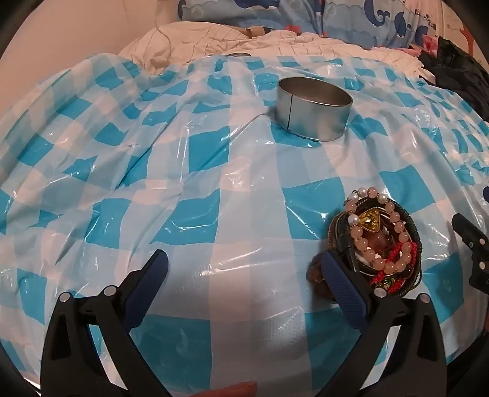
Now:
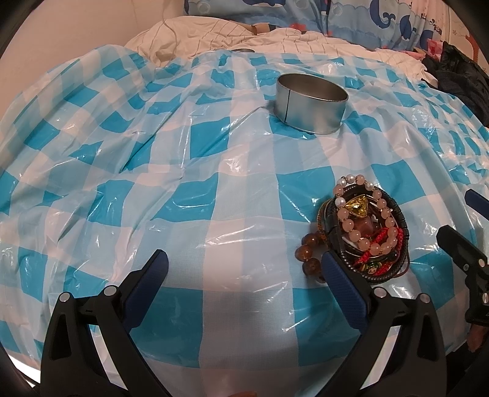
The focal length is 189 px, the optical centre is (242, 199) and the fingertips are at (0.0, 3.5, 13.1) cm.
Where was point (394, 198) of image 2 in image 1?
[406, 209]
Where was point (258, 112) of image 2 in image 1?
[258, 120]
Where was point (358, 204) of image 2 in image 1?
[370, 217]
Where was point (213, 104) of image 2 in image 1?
[210, 113]
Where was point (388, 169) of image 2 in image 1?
[396, 176]
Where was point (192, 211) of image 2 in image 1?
[194, 233]
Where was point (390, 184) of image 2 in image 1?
[399, 193]
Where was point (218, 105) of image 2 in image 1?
[215, 113]
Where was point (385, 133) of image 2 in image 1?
[390, 137]
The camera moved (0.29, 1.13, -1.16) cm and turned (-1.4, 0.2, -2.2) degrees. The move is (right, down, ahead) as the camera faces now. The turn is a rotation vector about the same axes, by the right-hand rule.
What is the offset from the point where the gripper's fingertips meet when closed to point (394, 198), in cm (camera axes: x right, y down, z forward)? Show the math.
Match in image 1: (406, 209)
Lens distortion: too large to triangulate
Depth ≈ 14.4 cm
Right of the camera ≈ 15.2 cm
Down from the camera ≈ -0.1 cm
From the fingertips = (right, down, depth) - fingertips = (15.2, -0.1, 14.4) - (0.0, 3.5, 13.1) = (15.2, -3.6, 1.3) cm
Between the fingers? no
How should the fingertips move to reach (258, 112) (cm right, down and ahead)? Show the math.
Match in image 1: (258, 120)
Lens distortion: small
Corrected for the turn = (258, 120) rotated by (1.4, -0.2, 2.2) degrees = (261, 115)
Shift in x = 261 - 258 = 3 px, too small to triangulate
Depth ≈ 23.5 cm
Right of the camera ≈ 2.0 cm
Down from the camera ≈ -11.7 cm
From the fingertips = (right, down, depth) - fingertips = (2.0, -11.7, 23.5) - (0.0, 3.5, 13.1) = (2.0, -15.2, 10.4) cm
Between the fingers? no
